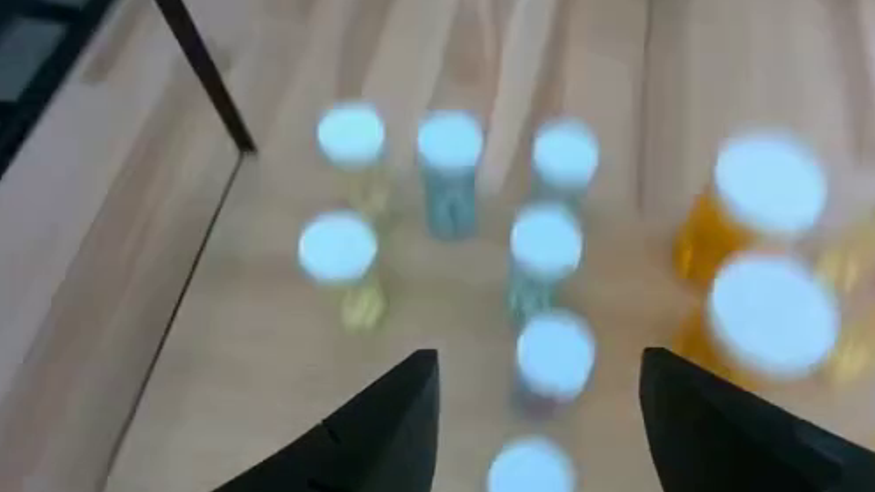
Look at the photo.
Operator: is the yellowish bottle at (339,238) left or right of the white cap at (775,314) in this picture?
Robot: left
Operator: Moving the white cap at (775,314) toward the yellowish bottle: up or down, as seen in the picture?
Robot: up
